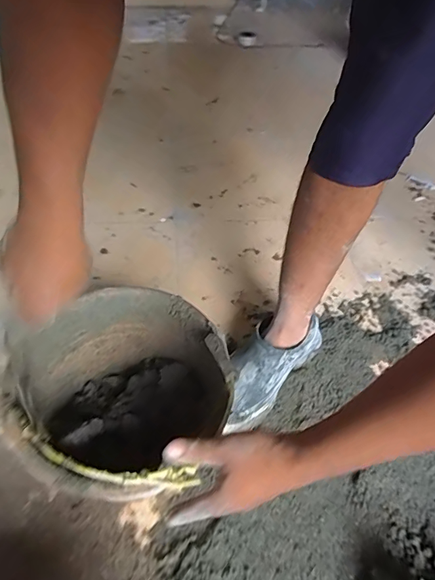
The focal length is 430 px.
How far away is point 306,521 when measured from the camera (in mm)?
596

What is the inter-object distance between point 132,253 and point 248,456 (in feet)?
2.23

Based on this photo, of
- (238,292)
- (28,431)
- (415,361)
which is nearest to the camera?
(415,361)

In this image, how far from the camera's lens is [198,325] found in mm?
600

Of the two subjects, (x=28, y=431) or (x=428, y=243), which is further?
(x=428, y=243)

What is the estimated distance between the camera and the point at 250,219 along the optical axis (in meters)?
1.08

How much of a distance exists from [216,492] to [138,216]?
80.8cm

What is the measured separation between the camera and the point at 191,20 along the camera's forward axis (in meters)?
2.30

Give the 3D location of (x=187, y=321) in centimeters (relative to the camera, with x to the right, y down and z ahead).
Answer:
(-4.3, 4.4, 61.3)

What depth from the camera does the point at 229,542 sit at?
57.9 cm

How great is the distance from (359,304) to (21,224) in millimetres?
703

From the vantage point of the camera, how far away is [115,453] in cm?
56.9

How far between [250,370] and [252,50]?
1.85 meters

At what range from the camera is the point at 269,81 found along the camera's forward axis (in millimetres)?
1627

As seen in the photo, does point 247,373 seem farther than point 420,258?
No

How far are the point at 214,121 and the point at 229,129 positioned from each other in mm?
76

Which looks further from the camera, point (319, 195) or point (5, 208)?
point (5, 208)

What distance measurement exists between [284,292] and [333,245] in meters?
0.12

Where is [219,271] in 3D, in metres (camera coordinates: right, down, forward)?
(0.005, -0.040, 0.944)

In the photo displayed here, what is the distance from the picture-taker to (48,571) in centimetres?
55.7

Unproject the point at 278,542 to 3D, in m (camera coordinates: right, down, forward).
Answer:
(0.082, 0.339, 0.580)

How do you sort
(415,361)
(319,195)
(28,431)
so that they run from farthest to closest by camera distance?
(319,195)
(28,431)
(415,361)

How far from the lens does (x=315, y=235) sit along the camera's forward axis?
59.8cm
